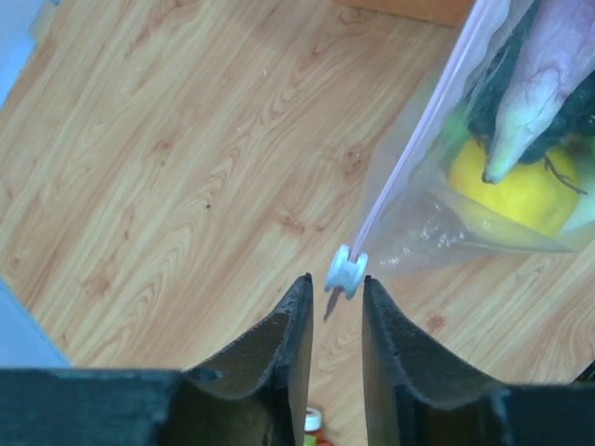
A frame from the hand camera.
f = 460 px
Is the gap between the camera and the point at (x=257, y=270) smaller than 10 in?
no
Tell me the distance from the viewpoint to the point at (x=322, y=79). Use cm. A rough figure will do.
45 cm
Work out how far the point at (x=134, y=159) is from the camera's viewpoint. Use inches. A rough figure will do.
22 in
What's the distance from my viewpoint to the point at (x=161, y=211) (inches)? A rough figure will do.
21 in
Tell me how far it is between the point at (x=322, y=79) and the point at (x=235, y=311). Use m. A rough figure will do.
0.26 m
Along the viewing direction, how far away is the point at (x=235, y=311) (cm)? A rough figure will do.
49 cm
